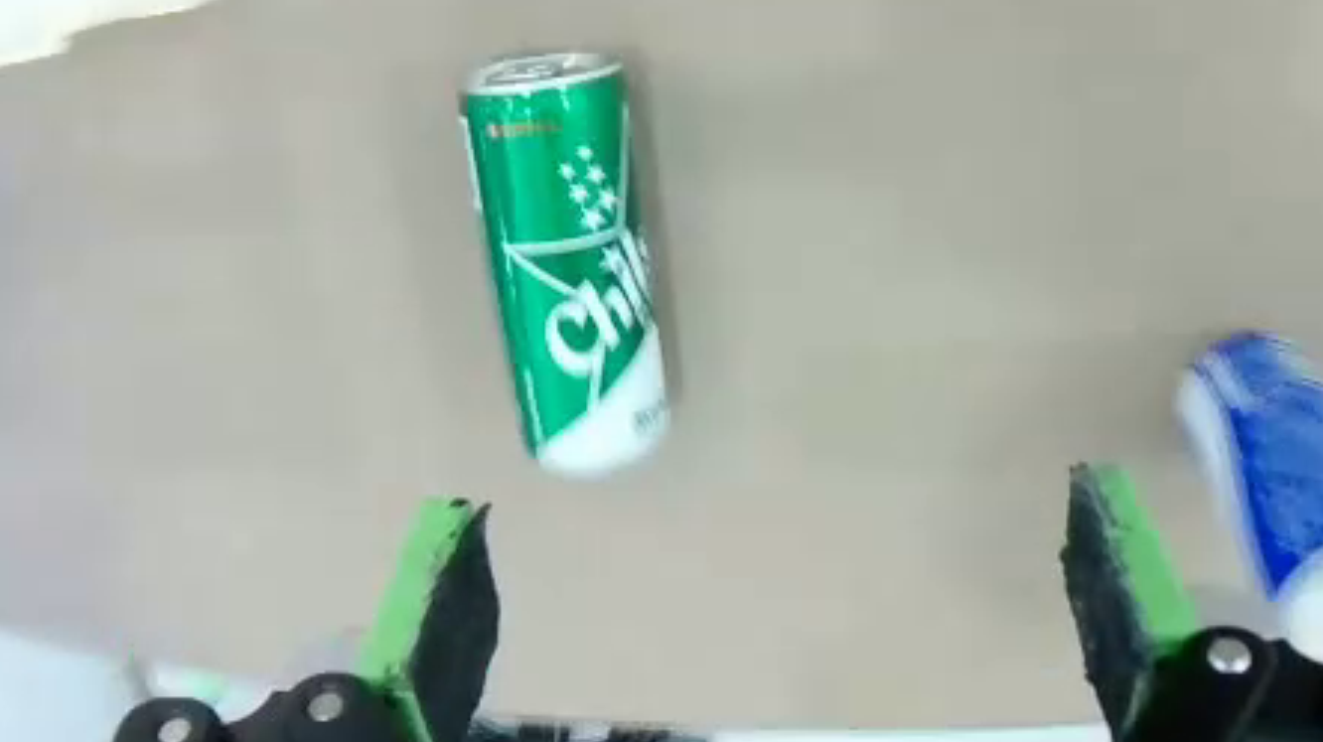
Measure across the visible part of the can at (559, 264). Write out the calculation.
Real size ~ 4.9 cm
Edge pixels: (492, 274), (648, 253)
Apparent size = sqrt((648 - 492)**2 + (274 - 253)**2) = 157 px
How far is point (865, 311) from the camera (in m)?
0.36
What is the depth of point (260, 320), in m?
0.38
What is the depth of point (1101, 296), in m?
0.35
